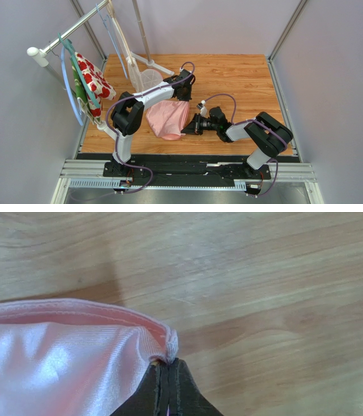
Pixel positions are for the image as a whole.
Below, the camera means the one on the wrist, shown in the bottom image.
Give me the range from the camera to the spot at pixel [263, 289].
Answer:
around 21.0 centimeters
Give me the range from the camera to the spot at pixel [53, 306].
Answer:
around 18.6 centimeters
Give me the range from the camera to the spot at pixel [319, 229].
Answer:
around 20.5 centimeters
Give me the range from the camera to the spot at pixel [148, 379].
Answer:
around 12.2 centimeters
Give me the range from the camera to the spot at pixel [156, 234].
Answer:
around 18.7 centimeters
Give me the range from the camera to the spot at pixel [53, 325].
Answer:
around 18.8 centimeters
